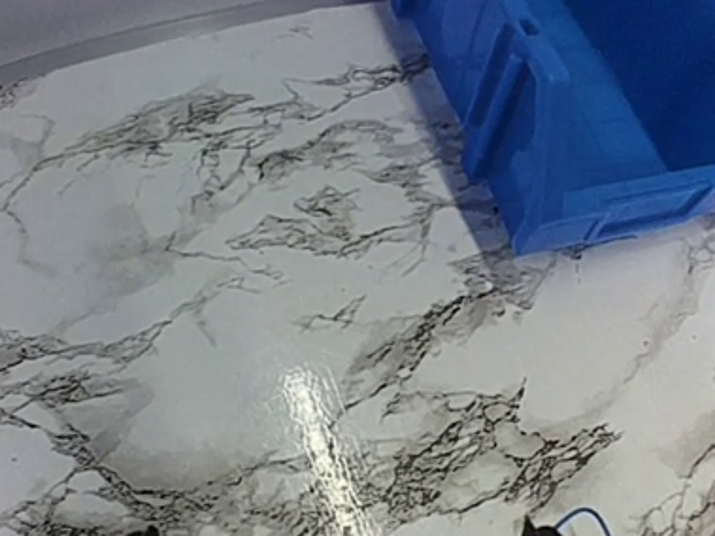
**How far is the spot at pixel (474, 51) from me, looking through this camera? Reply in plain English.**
Along the camera's viewing axis, the spot at pixel (474, 51) is 31.1 cm out.

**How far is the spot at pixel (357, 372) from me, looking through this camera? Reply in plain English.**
Along the camera's viewing axis, the spot at pixel (357, 372) is 29.8 cm out.

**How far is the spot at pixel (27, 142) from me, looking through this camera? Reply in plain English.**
Along the camera's viewing axis, the spot at pixel (27, 142) is 33.6 cm out.

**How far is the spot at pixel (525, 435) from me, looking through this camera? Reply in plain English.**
Along the camera's viewing axis, the spot at pixel (525, 435) is 29.2 cm out.

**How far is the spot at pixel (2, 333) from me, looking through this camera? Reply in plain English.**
Along the camera's viewing axis, the spot at pixel (2, 333) is 28.4 cm out.

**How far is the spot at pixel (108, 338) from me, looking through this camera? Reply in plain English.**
Along the camera's viewing axis, the spot at pixel (108, 338) is 29.1 cm out.

